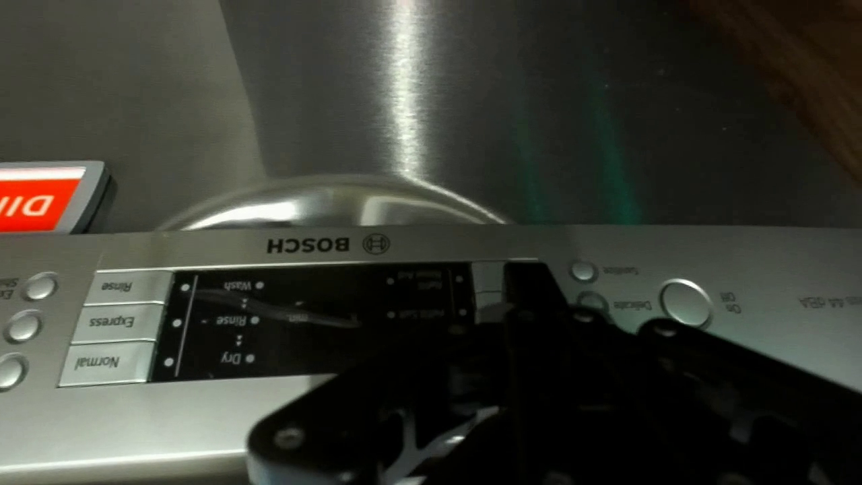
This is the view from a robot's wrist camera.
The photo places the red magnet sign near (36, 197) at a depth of 9.1 inches.
